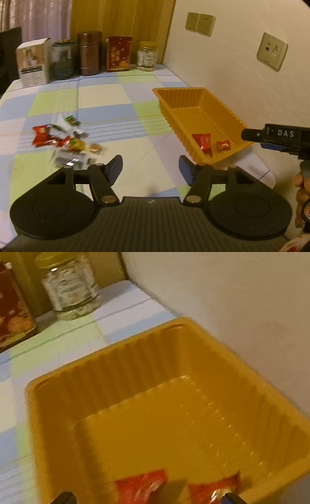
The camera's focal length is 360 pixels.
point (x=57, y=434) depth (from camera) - 37.0 cm
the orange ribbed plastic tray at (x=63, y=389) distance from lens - 41.7 cm
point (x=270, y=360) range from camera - 36.7 cm
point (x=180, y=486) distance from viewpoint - 31.9 cm
